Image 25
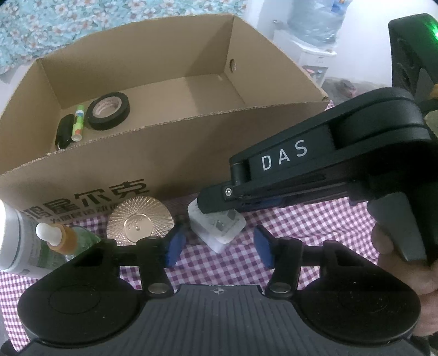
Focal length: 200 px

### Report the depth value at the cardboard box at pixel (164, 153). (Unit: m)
0.147

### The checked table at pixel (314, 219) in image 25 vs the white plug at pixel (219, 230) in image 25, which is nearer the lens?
white plug

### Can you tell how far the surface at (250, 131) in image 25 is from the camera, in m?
0.158

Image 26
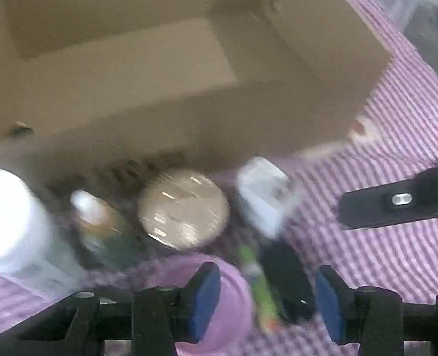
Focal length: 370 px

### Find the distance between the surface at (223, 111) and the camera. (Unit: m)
0.233

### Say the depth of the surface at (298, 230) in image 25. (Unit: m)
0.217

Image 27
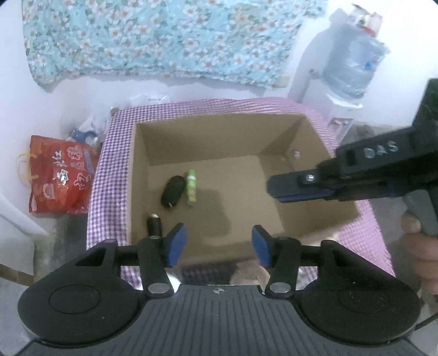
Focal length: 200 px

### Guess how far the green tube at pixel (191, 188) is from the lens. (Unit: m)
0.357

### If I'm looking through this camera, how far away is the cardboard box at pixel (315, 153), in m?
0.343

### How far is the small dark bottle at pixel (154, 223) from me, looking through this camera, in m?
0.306

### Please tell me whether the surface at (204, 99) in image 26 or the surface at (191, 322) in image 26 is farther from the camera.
surface at (204, 99) in image 26

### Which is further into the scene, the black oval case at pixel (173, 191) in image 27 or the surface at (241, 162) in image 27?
surface at (241, 162) in image 27

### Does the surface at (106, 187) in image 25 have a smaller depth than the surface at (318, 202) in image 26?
yes

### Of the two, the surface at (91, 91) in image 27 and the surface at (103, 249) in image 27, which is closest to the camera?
surface at (103, 249) in image 27

